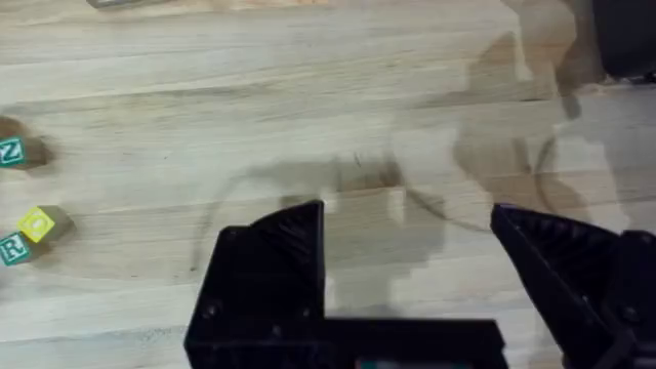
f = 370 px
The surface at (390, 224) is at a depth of 44.3 cm.
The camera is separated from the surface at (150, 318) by 43.1 cm.
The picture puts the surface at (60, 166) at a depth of 43.7 cm.
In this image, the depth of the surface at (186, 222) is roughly 43.7 cm.
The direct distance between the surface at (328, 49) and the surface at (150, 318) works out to 37.9 cm.
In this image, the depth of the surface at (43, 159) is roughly 43.6 cm.
